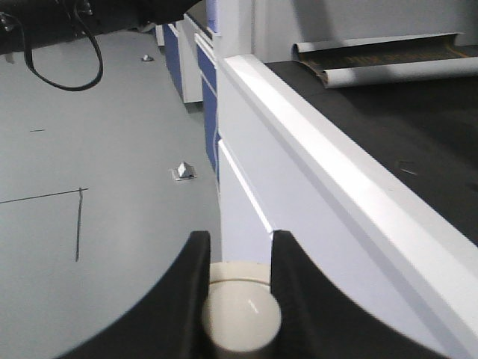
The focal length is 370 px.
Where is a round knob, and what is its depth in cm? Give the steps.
Pixel: (240, 314)
Edge pixels: (203, 310), (280, 310)
Span in pixels = 280 - 203 = 77 px
True span ≈ 1.6 cm
Distance = focal length * true span / span in pixels = 370 * 1.6 / 77 = 7.7 cm
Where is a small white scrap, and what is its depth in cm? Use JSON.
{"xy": [183, 172], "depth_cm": 177.5}
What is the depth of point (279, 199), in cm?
59.3
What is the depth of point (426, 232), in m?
0.341
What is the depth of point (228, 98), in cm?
78.3
